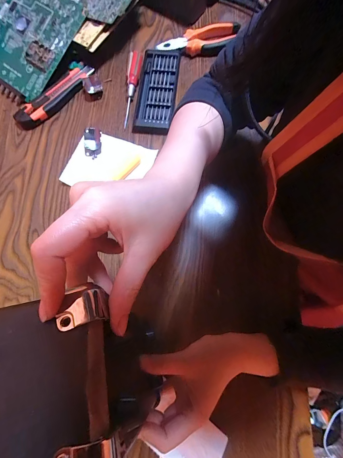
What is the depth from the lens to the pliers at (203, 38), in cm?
44.5
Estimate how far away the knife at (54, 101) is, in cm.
42.6
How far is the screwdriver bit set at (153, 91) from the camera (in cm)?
42.0
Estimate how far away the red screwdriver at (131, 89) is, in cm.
42.0
